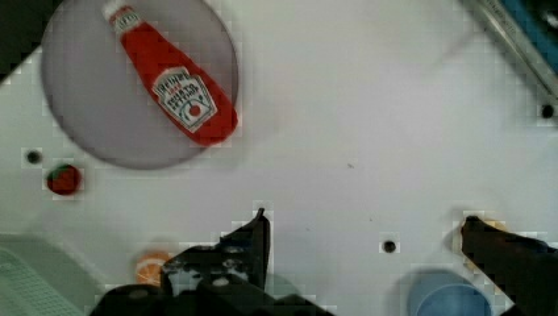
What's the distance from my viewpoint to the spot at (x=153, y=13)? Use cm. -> The spot at (x=153, y=13) sits about 44.9 cm away.
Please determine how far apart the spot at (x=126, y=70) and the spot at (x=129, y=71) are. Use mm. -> It comes to 3 mm.
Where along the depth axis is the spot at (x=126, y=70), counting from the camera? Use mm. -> The depth is 452 mm.
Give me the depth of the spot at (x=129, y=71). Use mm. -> That's 452 mm.
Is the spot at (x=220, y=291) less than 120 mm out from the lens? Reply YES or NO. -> YES
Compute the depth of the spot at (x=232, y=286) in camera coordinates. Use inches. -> It's about 3.9 in away.
